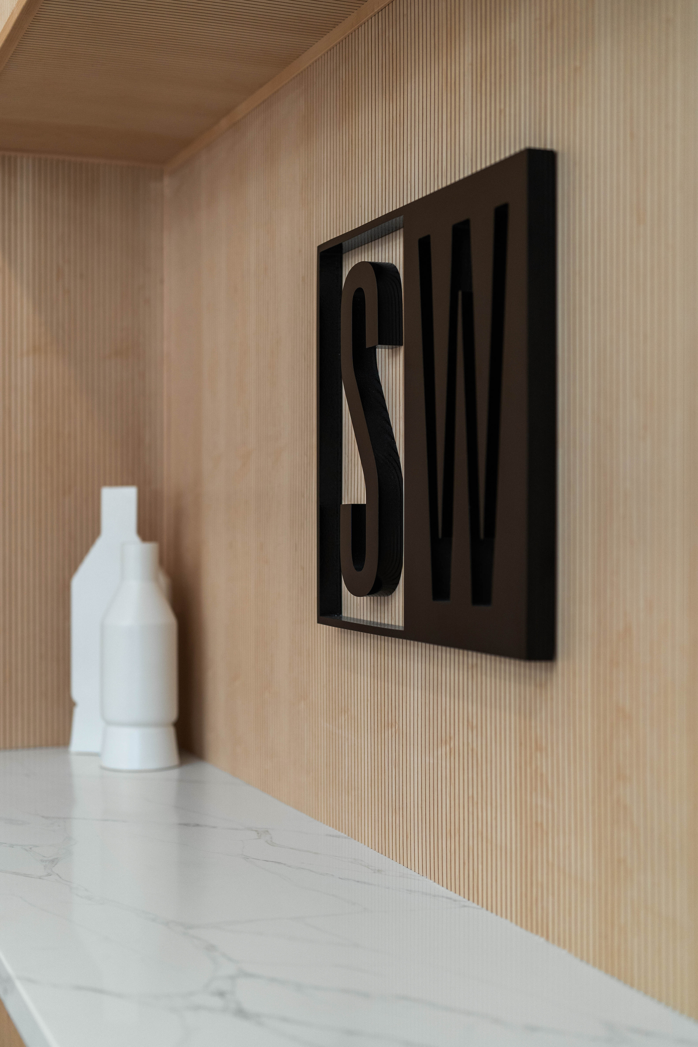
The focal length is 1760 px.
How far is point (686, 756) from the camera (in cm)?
104.3
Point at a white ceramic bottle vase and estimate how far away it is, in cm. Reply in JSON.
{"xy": [139, 669], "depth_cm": 166.4}
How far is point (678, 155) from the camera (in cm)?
105.0
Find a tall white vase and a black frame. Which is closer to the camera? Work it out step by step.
Tall white vase: pixel (93, 610), depth ≈ 178.6 cm
Black frame: pixel (464, 409), depth ≈ 119.8 cm
Depths: 119.8 < 178.6
Answer: black frame
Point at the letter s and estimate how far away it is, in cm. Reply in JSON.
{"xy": [371, 431], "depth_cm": 133.7}
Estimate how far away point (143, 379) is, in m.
1.864
